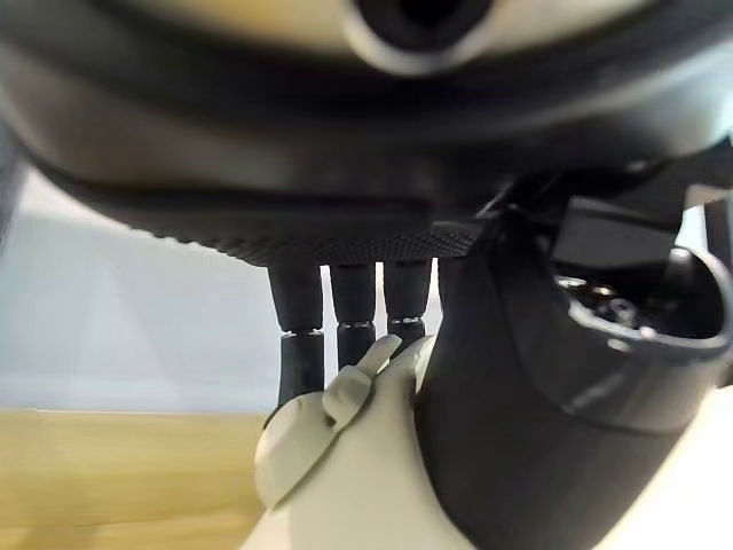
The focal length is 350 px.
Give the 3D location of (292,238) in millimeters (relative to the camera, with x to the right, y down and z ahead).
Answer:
(-20, -11, 78)

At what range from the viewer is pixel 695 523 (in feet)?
0.207

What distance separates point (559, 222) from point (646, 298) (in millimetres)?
24

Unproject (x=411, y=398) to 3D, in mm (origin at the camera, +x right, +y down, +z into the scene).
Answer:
(7, 28, 89)

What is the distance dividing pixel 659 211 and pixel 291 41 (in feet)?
0.202

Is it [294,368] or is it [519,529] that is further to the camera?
[294,368]

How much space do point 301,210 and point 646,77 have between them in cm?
5.5

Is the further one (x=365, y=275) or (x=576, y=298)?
(x=365, y=275)

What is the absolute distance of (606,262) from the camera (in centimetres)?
6.2

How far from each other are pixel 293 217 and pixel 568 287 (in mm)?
52

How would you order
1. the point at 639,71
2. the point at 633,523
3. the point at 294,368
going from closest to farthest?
the point at 639,71
the point at 633,523
the point at 294,368

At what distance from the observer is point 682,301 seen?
6.3cm

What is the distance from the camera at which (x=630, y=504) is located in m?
0.066

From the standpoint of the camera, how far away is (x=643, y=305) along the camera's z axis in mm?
65

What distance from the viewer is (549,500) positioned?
66mm

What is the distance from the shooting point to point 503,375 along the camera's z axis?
64 mm

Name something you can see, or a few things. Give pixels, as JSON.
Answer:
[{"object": "slipper", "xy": [343, 481]}]

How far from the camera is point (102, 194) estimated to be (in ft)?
0.198
